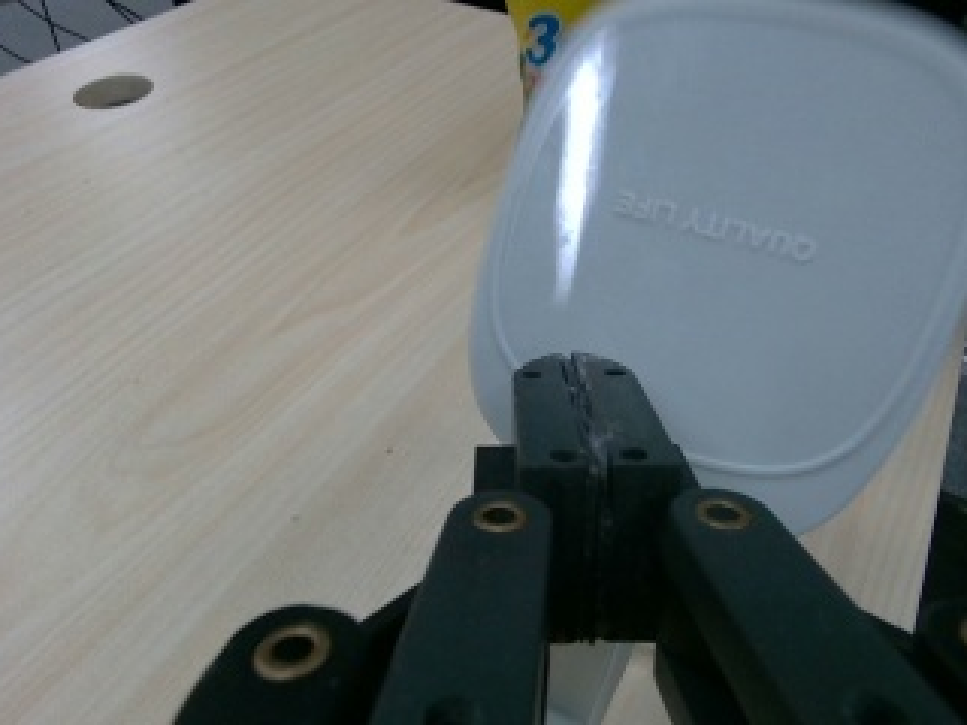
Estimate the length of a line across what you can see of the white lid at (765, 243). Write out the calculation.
True size: about 9.4 cm
Endpoints: (510, 165), (966, 306)
Apparent size = sqrt((966 - 510)^2 + (306 - 165)^2) = 477 px
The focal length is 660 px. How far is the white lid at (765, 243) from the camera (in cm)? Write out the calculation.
Depth = focal length * true size / apparent size = 660 * 9.4 / 477 = 13.0 cm
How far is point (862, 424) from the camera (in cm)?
10.9
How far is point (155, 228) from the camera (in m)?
0.333
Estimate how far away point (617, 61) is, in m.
0.138
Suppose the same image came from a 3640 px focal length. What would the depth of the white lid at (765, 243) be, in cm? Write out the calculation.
Depth = focal length * true size / apparent size = 3640 * 9.4 / 477 = 71.7 cm
